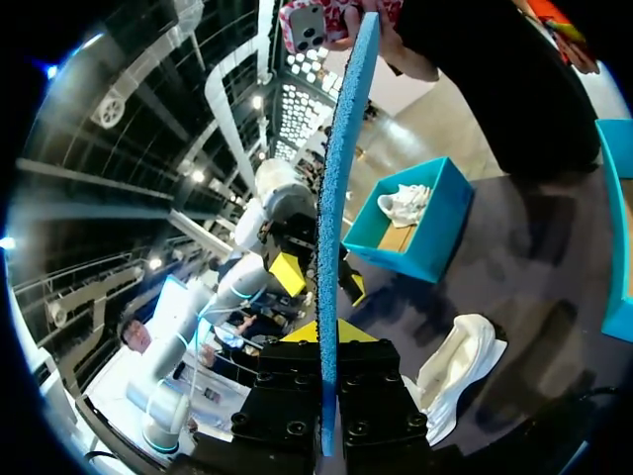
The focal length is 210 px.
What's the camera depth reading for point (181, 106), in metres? Roughly 3.31 metres from the viewpoint.
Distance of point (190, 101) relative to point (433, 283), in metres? Around 6.10 metres.
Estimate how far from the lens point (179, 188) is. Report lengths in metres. The depth is 5.27 metres.
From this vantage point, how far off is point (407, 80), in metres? Roughly 3.79 metres.
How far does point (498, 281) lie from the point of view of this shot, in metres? The camera is 0.31 metres from point (498, 281).
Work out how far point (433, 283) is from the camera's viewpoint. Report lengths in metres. 0.46 metres from the camera.
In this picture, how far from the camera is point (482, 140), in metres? It's 1.56 metres away.
